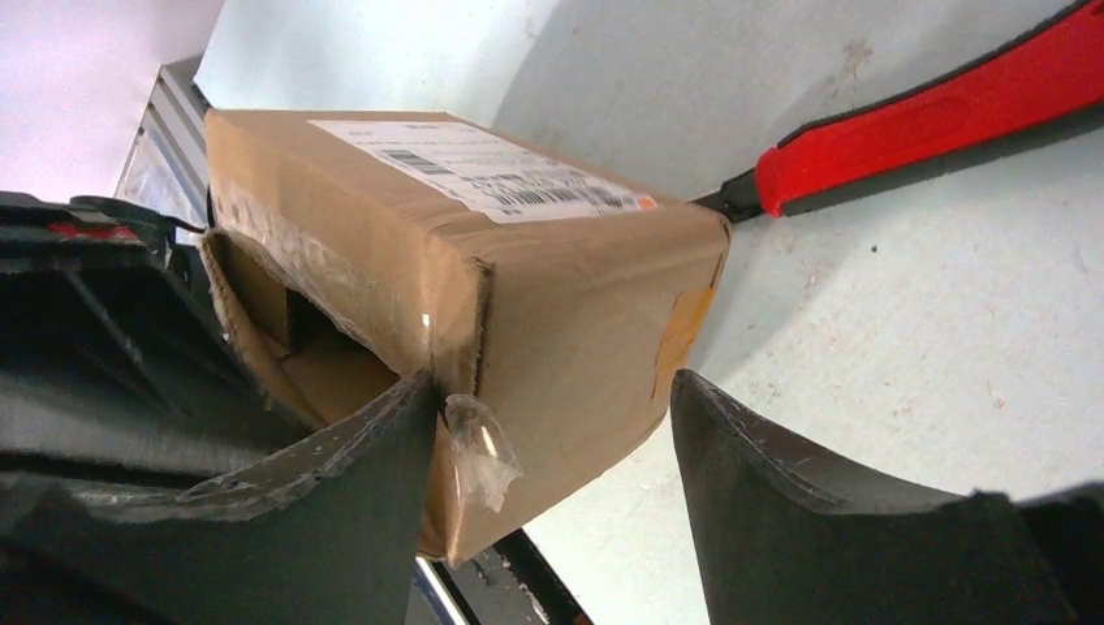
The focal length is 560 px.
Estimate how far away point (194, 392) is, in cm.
14.3
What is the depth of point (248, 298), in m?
0.220
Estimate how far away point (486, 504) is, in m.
0.152
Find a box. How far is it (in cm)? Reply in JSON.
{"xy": [508, 272], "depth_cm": 12.4}
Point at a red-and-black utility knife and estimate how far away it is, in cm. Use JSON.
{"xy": [1017, 100], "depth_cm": 17.7}
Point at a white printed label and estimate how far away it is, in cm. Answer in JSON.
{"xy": [512, 182], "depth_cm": 17.9}
